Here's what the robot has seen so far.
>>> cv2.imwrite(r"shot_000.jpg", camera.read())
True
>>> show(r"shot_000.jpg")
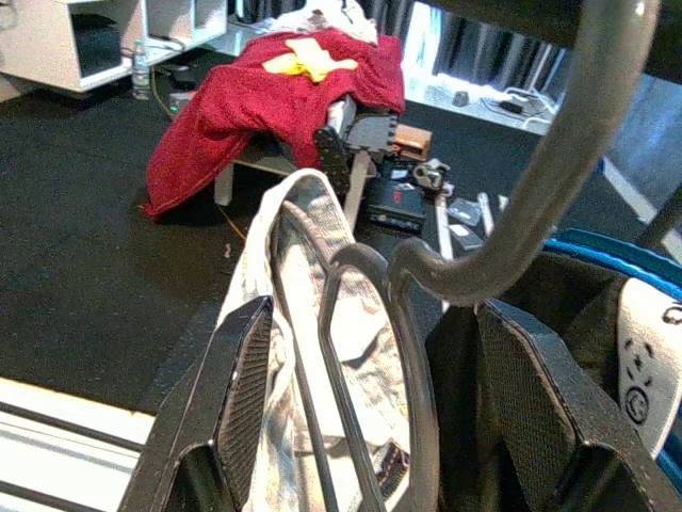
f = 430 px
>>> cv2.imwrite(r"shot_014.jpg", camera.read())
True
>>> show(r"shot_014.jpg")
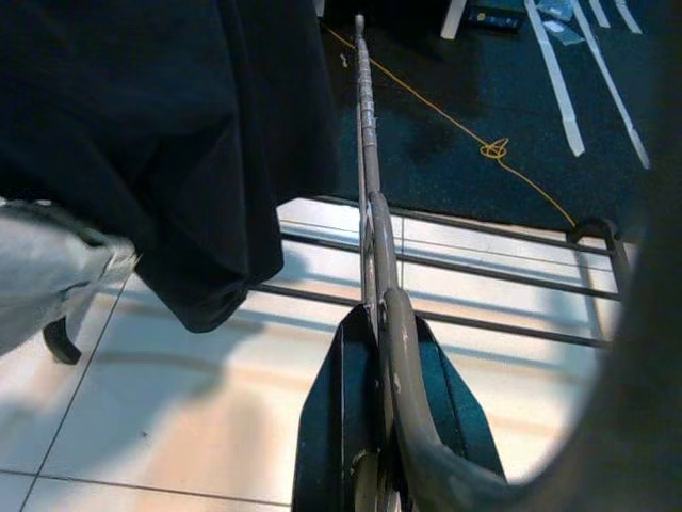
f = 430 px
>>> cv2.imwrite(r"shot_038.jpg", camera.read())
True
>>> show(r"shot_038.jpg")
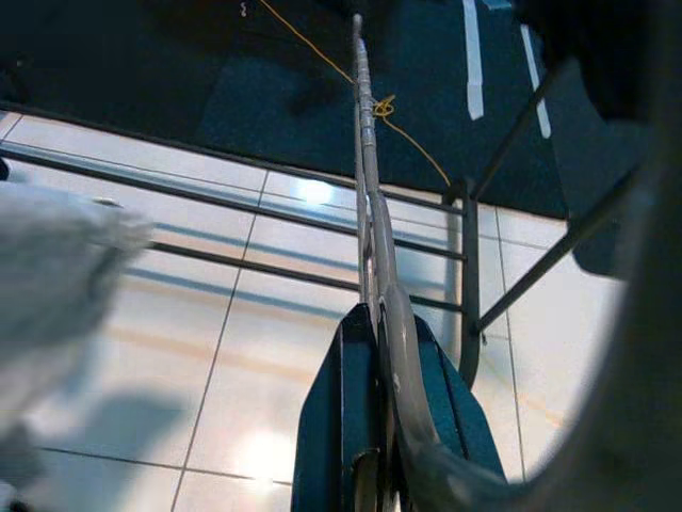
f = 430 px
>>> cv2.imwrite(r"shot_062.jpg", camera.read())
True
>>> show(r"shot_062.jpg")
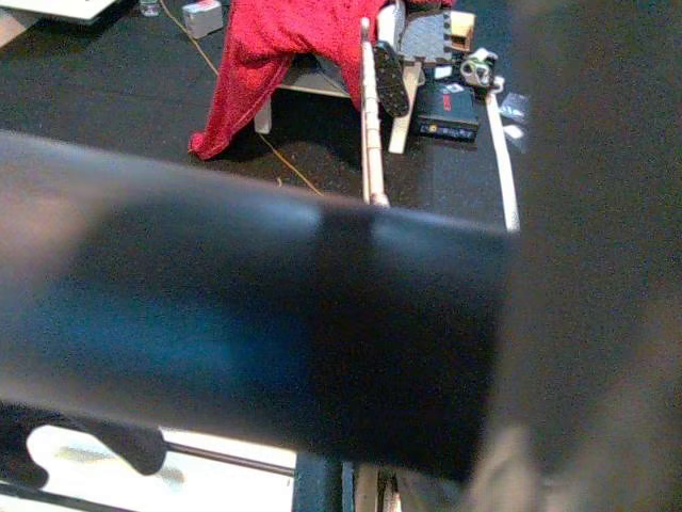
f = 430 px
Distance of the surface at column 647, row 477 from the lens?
64 mm
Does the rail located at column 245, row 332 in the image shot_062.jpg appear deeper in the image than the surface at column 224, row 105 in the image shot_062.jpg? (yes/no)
no
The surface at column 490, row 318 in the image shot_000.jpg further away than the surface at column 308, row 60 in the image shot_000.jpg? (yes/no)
no
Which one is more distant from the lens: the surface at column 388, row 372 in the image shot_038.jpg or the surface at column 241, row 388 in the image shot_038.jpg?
the surface at column 241, row 388 in the image shot_038.jpg
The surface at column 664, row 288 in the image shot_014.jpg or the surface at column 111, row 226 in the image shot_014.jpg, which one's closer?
the surface at column 664, row 288 in the image shot_014.jpg
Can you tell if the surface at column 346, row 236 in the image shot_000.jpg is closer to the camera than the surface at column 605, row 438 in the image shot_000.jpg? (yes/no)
no
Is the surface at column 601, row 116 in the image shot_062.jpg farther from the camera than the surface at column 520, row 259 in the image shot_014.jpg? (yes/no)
no
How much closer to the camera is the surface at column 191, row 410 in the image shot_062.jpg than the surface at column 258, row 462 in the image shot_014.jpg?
646 mm
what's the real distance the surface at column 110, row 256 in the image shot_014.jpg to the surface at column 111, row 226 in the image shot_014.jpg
20 mm
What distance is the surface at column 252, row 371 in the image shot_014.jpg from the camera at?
781 mm
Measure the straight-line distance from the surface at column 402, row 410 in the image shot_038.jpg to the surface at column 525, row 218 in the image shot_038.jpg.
1061 mm
